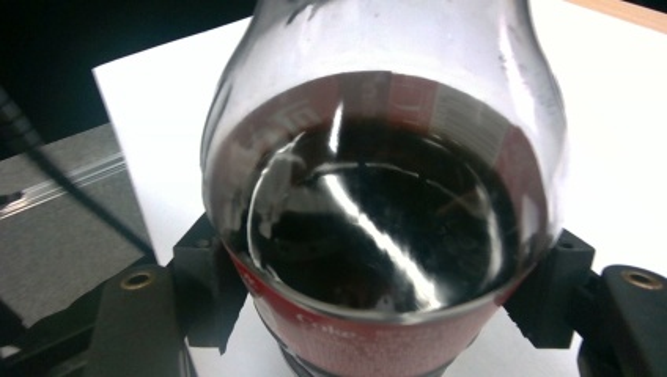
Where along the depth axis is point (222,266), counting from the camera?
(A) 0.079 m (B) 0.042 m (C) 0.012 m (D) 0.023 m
A
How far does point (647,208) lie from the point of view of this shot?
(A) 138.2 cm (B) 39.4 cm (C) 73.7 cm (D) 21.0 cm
D
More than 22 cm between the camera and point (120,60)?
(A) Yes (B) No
A
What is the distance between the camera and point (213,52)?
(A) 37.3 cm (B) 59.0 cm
A
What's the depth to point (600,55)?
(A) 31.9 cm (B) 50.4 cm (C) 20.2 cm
A
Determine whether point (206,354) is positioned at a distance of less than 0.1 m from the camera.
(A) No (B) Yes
A
